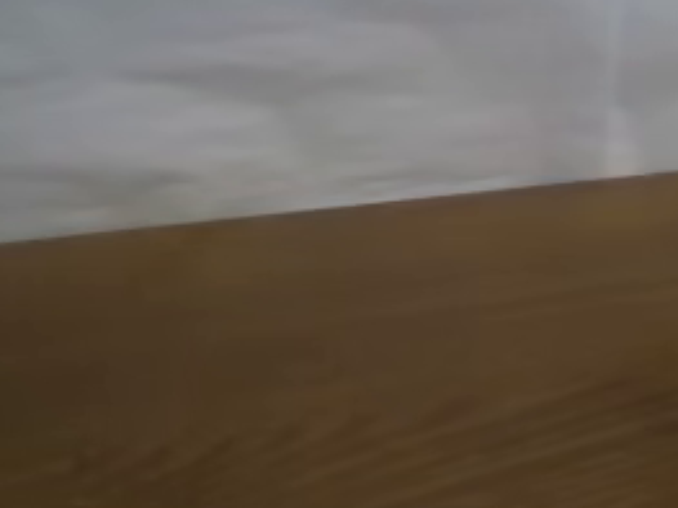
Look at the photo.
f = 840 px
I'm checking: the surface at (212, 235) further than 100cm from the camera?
No.
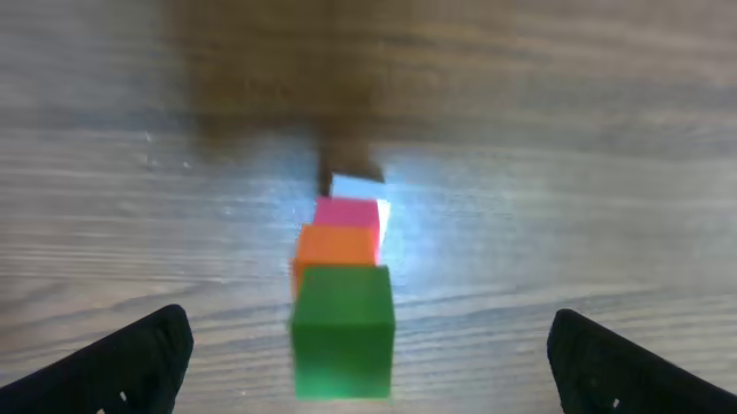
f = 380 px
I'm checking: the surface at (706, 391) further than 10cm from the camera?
No.
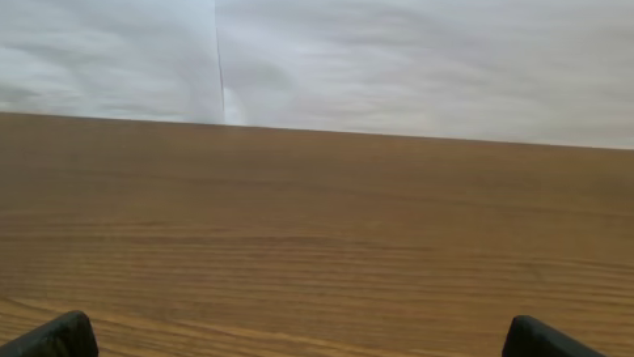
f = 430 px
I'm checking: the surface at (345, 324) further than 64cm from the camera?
No.
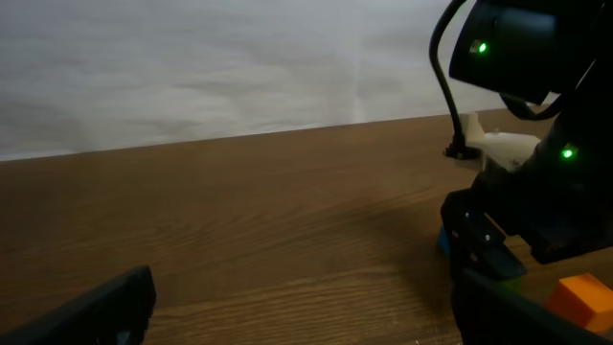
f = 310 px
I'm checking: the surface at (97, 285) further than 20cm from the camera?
Yes.
